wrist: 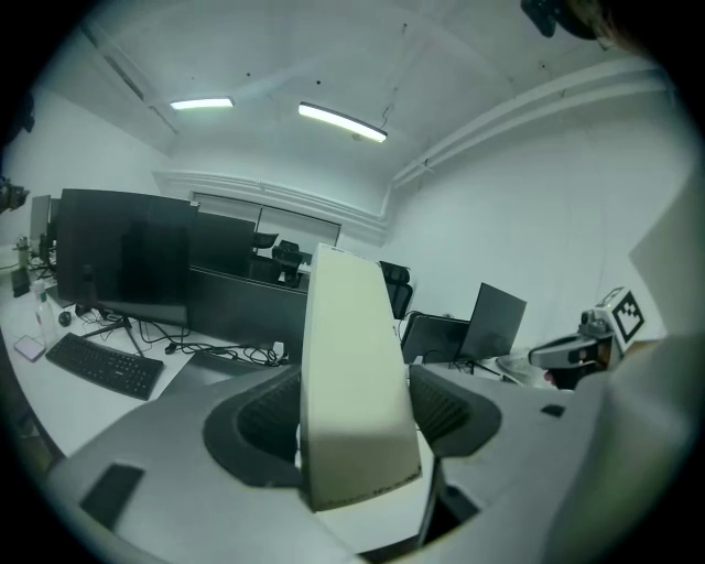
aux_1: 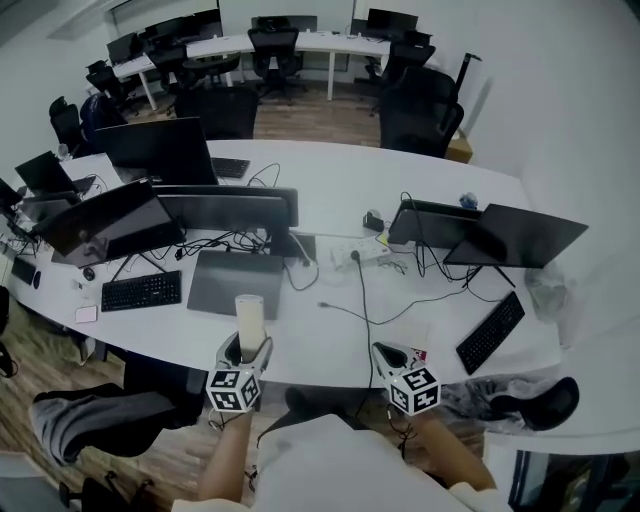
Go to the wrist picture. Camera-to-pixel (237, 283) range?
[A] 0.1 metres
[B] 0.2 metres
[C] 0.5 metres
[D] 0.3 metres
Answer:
[C]
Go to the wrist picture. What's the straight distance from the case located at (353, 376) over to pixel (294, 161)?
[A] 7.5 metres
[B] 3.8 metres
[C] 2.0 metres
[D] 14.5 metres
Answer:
[B]
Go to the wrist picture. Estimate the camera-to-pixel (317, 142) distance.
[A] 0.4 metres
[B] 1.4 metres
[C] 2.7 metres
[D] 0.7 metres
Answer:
[C]
